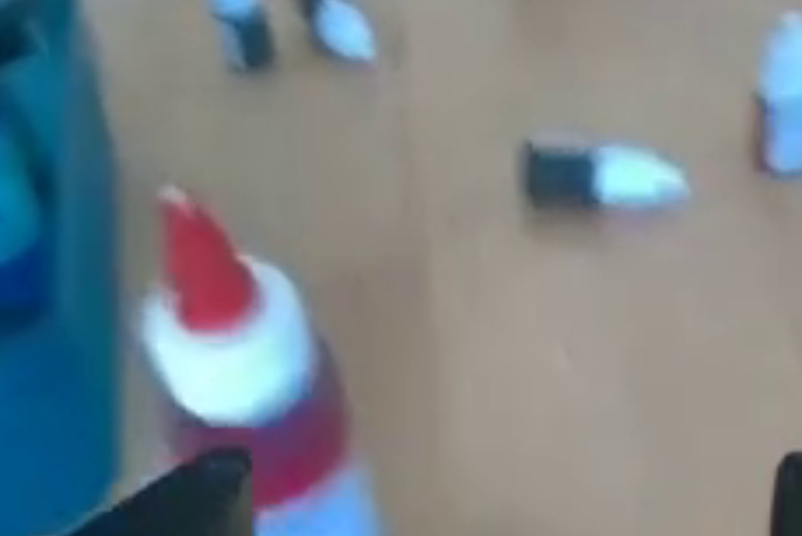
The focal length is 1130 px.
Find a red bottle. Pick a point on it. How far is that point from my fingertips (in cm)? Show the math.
Where the fingertips would meet: pixel (524, 517), depth: about 10.9 cm
Red bottle: pixel (236, 352), depth: about 19.1 cm
Forward = object depth - fingertip depth = 19.1 - 10.9 = 8.2 cm
Right of the fingertips: about -4.1 cm
Down from the fingertips: about -1.4 cm
Total distance = sqrt(forward^2 + right^2 + down^2) = sqrt(8.2^2 + (-4.1)^2 + (-1.4)^2) = 9.3 cm
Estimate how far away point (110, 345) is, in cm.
31.1
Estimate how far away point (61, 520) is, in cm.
28.2
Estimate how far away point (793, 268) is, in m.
0.316
